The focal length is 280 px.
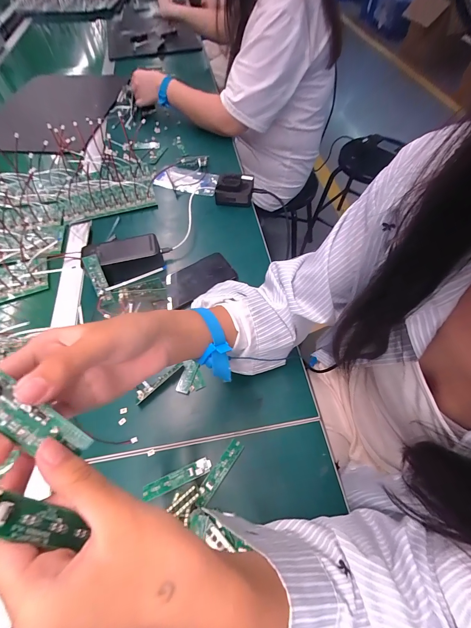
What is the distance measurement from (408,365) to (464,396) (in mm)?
52

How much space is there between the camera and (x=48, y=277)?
1.622 ft

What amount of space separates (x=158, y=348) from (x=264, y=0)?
0.779m

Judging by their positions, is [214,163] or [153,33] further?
[153,33]

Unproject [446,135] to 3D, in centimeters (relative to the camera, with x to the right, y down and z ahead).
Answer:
(16.1, -13.6, 21.5)

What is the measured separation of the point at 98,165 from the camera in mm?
589

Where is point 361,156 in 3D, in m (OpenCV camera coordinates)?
(0.525, -0.655, 1.165)

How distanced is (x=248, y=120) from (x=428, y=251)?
67.8cm

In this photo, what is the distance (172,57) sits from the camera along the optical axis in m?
1.023

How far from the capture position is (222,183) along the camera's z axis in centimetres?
57.1

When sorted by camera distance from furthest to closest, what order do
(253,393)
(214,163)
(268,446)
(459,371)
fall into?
(214,163) → (253,393) → (268,446) → (459,371)

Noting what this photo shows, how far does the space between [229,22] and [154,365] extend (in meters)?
1.161

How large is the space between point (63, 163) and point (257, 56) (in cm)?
48.1

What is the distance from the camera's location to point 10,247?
531 mm

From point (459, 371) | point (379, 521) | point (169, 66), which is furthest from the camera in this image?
point (169, 66)

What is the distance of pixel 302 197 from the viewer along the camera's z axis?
3.378 feet

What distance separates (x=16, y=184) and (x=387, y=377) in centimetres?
78.0

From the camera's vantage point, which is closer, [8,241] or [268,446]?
[268,446]

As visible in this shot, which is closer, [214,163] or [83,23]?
[214,163]

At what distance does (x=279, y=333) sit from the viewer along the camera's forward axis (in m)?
0.355

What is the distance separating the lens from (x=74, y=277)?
1.631ft

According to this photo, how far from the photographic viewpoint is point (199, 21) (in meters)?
1.000

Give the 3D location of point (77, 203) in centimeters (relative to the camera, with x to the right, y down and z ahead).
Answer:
(-32.4, -22.7, 57.6)
